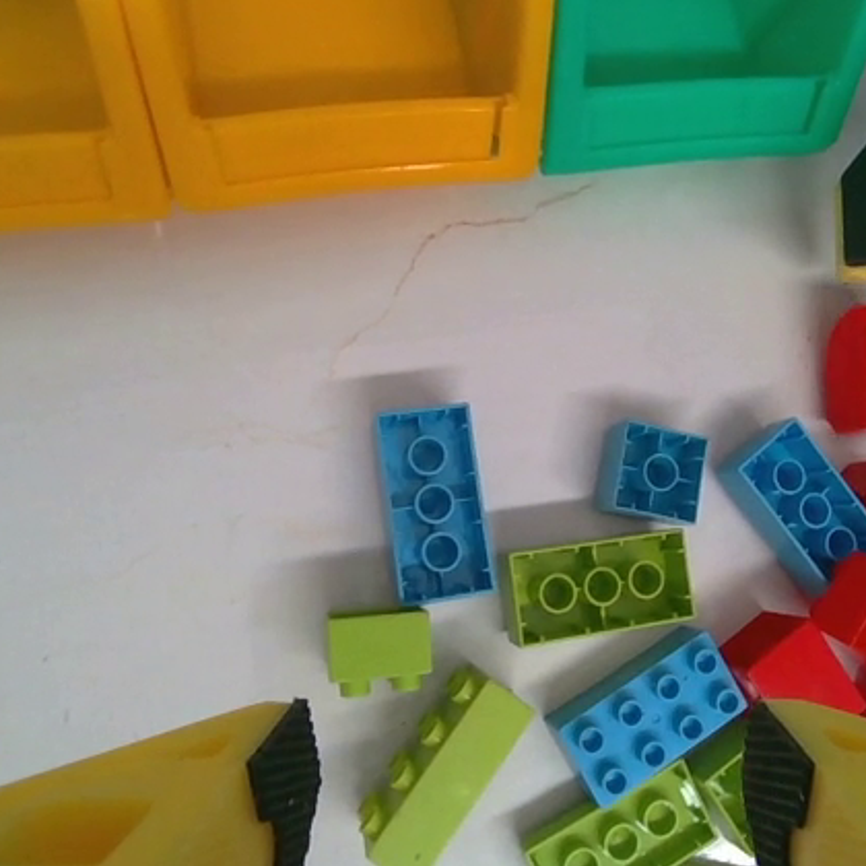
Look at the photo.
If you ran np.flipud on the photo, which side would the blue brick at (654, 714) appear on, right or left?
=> Right
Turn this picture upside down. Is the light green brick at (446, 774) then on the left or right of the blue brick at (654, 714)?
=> Right
